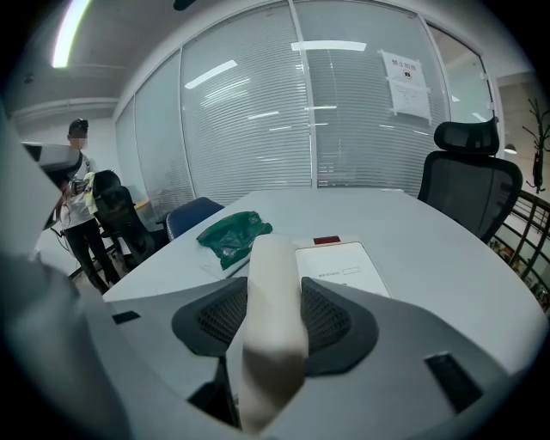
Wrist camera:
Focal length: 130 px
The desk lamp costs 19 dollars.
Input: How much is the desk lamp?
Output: 19 dollars
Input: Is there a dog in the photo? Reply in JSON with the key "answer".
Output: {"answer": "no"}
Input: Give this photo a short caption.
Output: Gripper camera view of an office table
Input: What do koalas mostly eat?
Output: Koalas mostly eat eucalyptus leaves.
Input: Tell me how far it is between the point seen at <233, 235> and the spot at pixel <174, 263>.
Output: ~17.0 cm
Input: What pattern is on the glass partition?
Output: It has thin horizontal stripes, like closed blinds.
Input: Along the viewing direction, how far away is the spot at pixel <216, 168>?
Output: ~96.2 cm
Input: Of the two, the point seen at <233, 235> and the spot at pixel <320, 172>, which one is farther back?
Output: The spot at pixel <320, 172>
